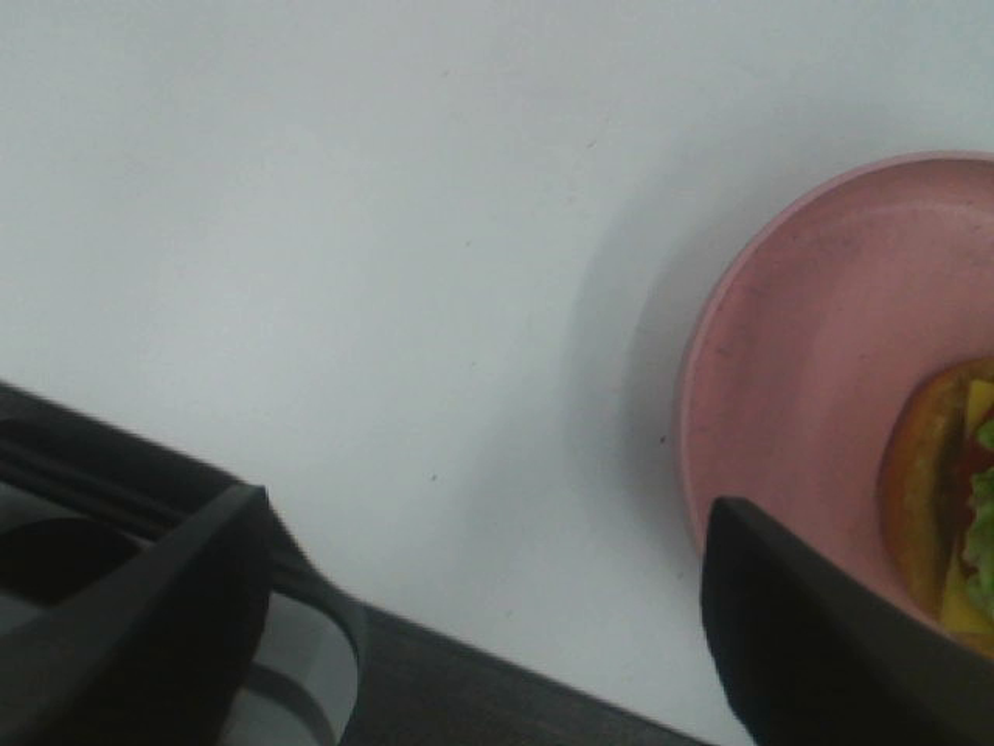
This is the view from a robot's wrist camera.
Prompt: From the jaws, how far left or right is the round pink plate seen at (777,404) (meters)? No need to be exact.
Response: right 0.10

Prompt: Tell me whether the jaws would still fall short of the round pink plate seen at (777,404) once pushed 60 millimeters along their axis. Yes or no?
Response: yes

